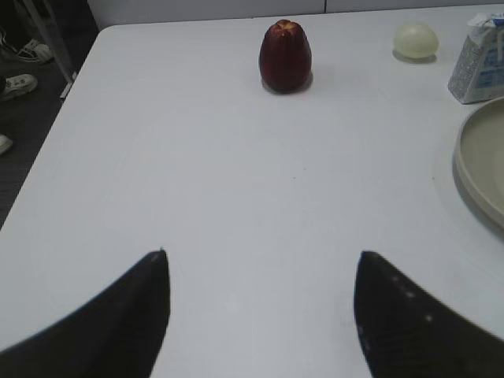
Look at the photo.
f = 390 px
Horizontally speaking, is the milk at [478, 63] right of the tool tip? yes
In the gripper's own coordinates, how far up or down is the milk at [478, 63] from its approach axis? up 1.5 inches
